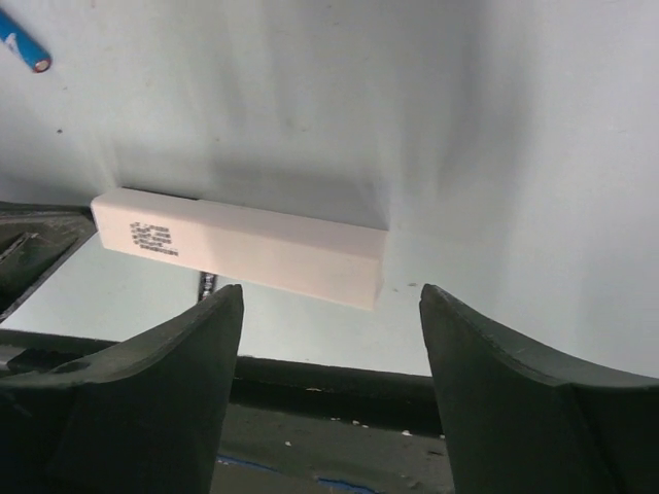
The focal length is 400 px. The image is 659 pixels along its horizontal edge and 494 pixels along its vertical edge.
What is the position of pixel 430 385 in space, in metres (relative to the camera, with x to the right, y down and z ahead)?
(0.051, 0.072, 0.212)

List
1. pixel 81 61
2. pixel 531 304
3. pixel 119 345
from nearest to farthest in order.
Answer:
pixel 119 345 → pixel 531 304 → pixel 81 61

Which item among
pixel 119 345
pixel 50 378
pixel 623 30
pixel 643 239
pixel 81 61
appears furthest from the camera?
pixel 81 61

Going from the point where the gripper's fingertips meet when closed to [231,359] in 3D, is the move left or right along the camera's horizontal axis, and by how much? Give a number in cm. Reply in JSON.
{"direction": "left", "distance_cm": 3.4}

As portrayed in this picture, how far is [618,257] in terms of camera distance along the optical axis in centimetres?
14.8

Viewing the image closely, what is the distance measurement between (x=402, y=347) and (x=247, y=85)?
143 mm

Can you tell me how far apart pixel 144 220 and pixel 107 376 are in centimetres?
14.0

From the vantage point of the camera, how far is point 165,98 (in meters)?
0.188

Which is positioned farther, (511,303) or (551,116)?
(511,303)

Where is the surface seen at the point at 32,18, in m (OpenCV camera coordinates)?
(-0.148, -0.113, 0.195)

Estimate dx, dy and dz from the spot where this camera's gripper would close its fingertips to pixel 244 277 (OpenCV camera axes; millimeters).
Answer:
(-40, -4, 37)

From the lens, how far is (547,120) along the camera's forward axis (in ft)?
0.448

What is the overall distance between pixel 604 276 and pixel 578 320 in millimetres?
23

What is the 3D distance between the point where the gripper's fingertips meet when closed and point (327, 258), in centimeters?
2.0

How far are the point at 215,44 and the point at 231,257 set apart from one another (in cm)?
9.1

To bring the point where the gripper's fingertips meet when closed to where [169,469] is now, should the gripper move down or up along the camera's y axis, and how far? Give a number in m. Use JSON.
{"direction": "down", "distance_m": 0.031}

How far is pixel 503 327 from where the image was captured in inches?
4.02

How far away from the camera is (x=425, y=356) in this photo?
0.202 m

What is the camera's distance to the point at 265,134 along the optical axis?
178mm

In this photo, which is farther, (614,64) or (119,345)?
(614,64)

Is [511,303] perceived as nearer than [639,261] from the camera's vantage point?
No

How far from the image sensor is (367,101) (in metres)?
0.156

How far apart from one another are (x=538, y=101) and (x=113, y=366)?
145 millimetres

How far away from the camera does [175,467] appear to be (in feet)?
0.298

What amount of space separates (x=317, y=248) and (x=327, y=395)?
127 millimetres

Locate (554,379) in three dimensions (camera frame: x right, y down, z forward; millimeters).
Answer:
(37, 22, 66)

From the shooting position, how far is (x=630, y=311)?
0.155 m
